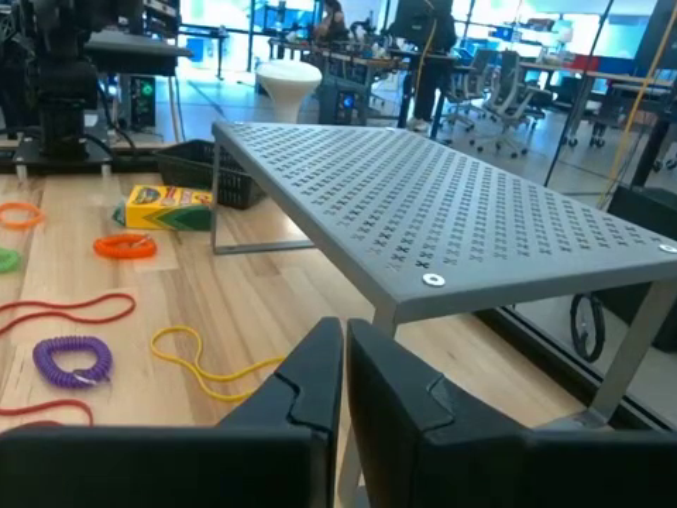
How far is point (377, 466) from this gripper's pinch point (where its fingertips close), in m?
0.036

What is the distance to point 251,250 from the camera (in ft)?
1.633

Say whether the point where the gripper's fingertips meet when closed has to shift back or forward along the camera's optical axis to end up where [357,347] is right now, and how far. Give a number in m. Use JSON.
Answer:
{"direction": "back", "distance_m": 0.021}

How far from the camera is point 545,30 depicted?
4.048 meters

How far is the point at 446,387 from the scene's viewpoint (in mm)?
72

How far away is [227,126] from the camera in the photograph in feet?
1.367

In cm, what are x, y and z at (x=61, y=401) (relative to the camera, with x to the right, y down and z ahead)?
(-17.4, 9.3, 27.2)

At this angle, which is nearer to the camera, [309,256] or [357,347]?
[357,347]

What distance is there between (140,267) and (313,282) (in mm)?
170

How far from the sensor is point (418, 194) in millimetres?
306

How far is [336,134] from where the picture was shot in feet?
1.471

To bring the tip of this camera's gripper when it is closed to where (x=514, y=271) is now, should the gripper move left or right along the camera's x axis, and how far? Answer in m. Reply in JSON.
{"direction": "right", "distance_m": 0.078}

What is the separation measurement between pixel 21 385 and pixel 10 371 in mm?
18

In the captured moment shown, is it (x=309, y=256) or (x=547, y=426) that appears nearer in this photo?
(x=547, y=426)

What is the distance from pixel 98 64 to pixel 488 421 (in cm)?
120.2

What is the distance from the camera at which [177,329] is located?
0.356 m

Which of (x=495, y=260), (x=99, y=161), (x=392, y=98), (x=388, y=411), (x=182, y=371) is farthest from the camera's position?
(x=392, y=98)

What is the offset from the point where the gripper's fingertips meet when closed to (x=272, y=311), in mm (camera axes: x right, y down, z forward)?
(-61, 31, 291)

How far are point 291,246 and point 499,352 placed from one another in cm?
24.6

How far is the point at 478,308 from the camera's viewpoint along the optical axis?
20.4 cm

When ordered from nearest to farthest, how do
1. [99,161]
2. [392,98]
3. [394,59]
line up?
[99,161] < [394,59] < [392,98]

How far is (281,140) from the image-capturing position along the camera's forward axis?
39.3cm

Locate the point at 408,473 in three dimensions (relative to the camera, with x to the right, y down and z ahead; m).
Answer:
(0.009, 0.029, 0.061)

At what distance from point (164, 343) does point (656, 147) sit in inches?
133.65

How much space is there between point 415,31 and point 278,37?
1.223m

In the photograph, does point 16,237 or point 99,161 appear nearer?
point 16,237

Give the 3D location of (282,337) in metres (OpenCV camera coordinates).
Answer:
(-0.046, 0.068, 0.369)
